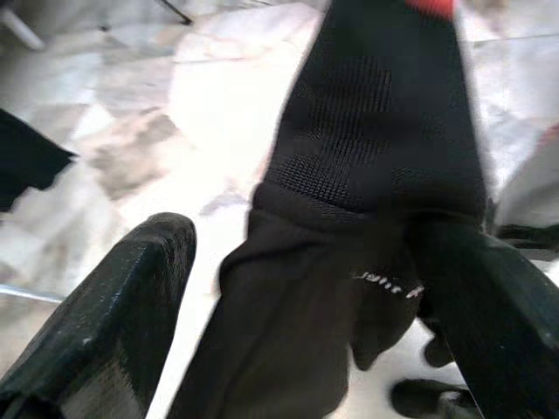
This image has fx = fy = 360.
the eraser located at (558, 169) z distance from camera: not in frame
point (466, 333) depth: 7.3 centimetres
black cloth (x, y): (367, 175)
